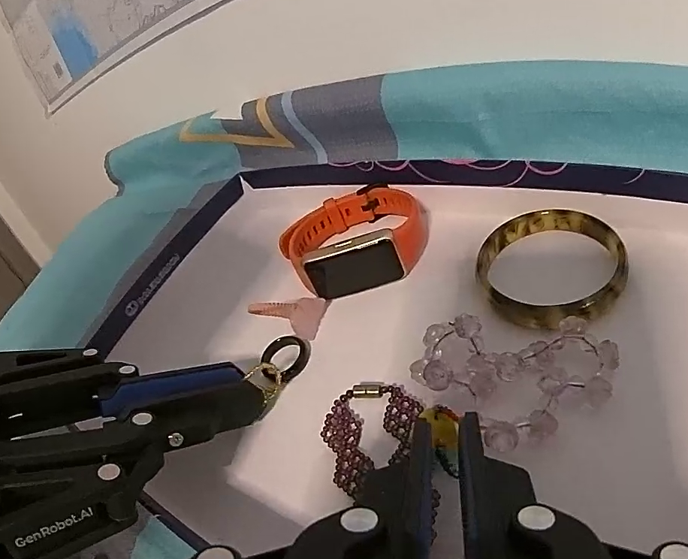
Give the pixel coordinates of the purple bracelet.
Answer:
(361, 437)

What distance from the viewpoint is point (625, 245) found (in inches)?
6.38

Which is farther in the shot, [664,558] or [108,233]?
[108,233]

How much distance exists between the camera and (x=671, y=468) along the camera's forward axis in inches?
3.93

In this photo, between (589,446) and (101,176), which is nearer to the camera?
(589,446)

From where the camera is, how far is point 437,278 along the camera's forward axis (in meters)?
0.193

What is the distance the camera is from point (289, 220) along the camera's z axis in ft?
0.899

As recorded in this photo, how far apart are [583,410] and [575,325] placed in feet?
0.104

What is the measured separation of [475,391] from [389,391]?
0.032 meters

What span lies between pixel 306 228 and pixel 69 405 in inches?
5.60

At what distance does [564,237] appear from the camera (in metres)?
0.179

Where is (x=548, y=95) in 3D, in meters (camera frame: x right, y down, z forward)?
(0.110, -0.107, 0.227)

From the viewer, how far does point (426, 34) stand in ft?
0.856

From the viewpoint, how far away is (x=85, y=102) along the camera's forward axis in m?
0.531

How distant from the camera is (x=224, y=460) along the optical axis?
0.171 meters

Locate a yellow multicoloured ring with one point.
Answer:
(442, 430)

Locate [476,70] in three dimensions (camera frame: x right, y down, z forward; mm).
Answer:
(75, -129, 252)

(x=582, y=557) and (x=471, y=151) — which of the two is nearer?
(x=582, y=557)

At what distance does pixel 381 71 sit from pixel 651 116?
179 mm
